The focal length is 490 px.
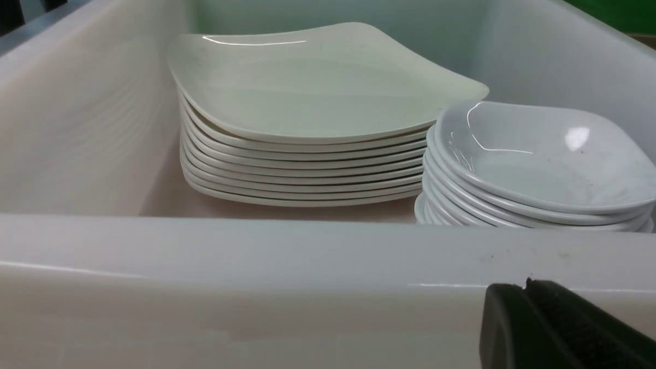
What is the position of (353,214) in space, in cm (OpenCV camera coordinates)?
(2.0, 2.5, 39.8)

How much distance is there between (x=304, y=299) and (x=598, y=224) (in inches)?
7.17

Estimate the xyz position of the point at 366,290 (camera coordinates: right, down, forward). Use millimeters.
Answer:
(10, 29, 135)

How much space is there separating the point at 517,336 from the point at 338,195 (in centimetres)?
28.1

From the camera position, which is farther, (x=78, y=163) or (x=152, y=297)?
(x=78, y=163)

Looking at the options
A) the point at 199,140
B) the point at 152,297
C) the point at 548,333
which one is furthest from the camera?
the point at 199,140

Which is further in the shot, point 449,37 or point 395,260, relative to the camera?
point 449,37

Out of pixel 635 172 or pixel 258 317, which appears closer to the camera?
pixel 258 317

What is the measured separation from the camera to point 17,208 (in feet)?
0.844

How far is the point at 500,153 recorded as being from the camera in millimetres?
339

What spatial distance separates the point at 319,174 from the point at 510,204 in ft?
0.470

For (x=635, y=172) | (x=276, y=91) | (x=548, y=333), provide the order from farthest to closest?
1. (x=276, y=91)
2. (x=635, y=172)
3. (x=548, y=333)

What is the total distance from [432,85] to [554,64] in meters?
0.107

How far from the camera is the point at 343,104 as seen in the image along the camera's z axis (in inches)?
18.07

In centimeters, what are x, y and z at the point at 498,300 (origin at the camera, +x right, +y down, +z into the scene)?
(3.6, 2.5, 10.5)

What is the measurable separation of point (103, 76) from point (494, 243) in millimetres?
306

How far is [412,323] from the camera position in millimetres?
140

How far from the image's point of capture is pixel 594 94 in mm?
379

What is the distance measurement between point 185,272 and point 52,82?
0.210 m

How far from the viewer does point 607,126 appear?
325 mm

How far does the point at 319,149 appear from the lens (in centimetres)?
34.4

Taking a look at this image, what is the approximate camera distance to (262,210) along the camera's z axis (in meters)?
0.402

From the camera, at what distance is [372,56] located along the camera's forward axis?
0.533 m
